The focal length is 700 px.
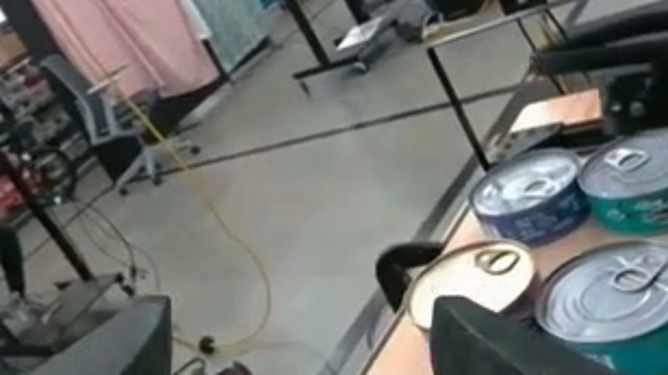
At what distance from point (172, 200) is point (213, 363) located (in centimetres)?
200.0

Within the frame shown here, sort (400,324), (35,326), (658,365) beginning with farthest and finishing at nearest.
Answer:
(35,326) > (400,324) > (658,365)

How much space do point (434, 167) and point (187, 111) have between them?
3.344m

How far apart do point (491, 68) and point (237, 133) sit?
2.028 m

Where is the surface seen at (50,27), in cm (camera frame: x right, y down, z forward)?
(-192.4, -109.2, 457.4)

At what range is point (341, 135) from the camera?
3762mm

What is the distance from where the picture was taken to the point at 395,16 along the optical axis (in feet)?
15.835

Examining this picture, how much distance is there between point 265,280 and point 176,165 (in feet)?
7.488

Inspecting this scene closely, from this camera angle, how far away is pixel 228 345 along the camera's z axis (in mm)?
2466

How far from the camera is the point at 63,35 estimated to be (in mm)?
4623

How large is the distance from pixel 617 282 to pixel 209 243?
10.104 ft

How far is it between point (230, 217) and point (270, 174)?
1.256 ft

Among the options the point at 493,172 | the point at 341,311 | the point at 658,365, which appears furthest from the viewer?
the point at 341,311

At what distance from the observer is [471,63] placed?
11.689 feet

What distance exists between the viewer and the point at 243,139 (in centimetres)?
460.3

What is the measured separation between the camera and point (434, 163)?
2.925 m

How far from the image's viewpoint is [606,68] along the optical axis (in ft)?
1.114

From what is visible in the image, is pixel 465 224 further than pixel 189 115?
No

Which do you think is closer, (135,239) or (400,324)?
(400,324)

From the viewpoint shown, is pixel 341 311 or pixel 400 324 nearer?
pixel 400 324

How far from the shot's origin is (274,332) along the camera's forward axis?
94.80 inches

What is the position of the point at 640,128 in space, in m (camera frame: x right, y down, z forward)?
(0.136, -0.026, 0.336)

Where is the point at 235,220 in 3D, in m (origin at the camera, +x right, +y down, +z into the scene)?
(-0.501, 0.163, 3.477)
